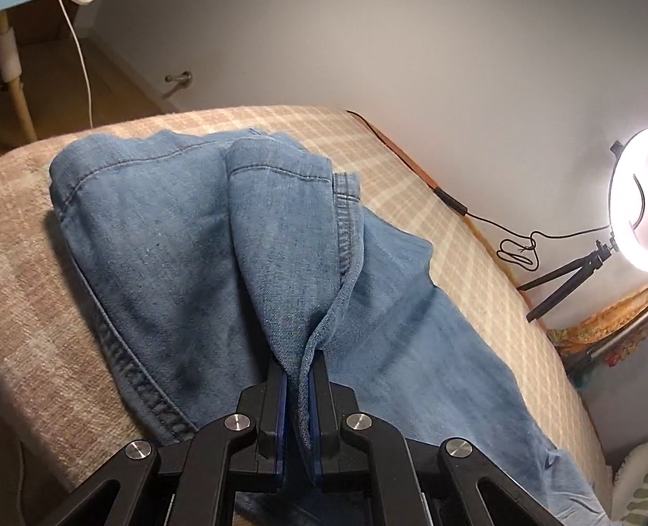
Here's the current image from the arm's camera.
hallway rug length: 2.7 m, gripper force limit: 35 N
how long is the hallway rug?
The hallway rug is 2.7 m long.
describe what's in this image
A black two-jaw gripper is pinching a piece of blue denim clothing on a beige checked surface, with a lit ring light on a small tripod off to the right.
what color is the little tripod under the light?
The tripod is black.
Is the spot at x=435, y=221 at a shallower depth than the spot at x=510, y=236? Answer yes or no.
yes
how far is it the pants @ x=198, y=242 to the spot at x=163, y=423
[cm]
approximately 7.9cm
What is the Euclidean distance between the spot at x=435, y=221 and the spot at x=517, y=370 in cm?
approximately 21.7cm
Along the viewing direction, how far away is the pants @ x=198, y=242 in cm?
approximately 13.7cm
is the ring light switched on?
Yes, the ring light is on.
